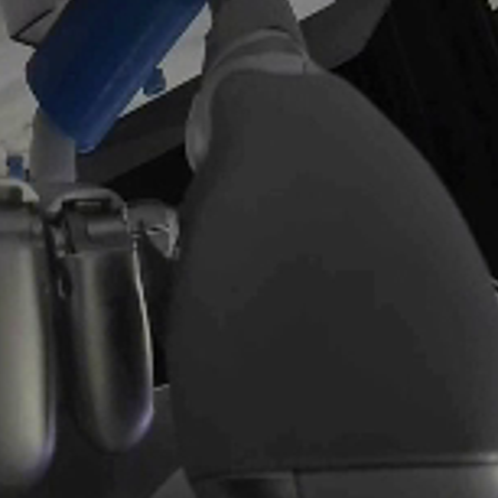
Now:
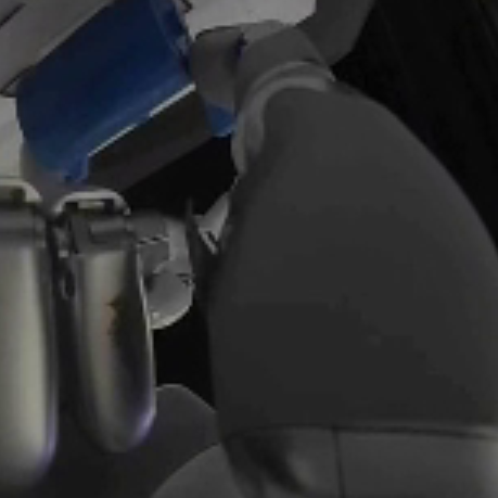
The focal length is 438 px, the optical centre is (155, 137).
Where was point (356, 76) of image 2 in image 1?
[360, 76]
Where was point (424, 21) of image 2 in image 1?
[433, 31]
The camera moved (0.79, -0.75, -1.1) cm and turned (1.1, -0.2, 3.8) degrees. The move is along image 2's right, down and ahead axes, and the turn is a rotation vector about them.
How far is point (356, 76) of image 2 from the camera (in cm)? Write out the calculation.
Match in image 1: (360, 76)
Lens distortion: too large to triangulate
Depth by eye ≈ 126.4 cm
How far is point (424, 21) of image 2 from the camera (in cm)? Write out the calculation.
Match in image 1: (433, 31)
Lens distortion: too large to triangulate
Depth by eye ≈ 123.5 cm
